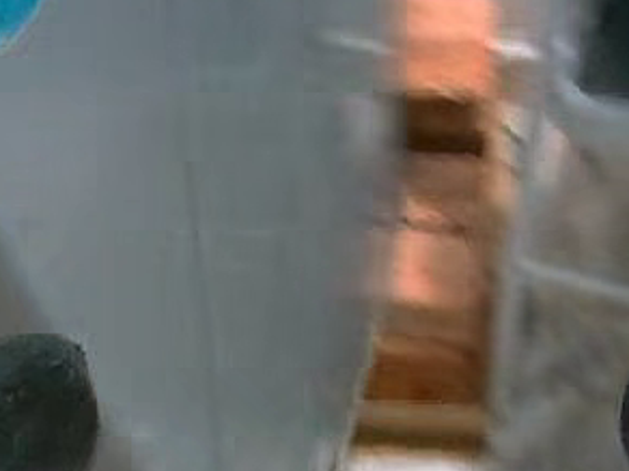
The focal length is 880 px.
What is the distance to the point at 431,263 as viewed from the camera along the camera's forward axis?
82.4 centimetres

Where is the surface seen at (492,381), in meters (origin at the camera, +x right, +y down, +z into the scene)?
(0.172, 0.143, 0.848)

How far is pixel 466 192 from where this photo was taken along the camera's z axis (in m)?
0.87

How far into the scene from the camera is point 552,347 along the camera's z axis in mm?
934

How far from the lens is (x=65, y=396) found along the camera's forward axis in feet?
0.30

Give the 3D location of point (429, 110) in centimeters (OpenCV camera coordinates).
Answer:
(12.2, -13.2, 96.5)

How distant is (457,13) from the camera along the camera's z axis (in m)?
1.02

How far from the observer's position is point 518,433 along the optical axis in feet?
2.87

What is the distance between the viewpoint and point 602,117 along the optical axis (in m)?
0.64

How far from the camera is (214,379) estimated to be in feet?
1.30

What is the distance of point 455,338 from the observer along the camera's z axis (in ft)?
2.65

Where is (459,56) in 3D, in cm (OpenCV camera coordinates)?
(15.6, -19.0, 97.6)
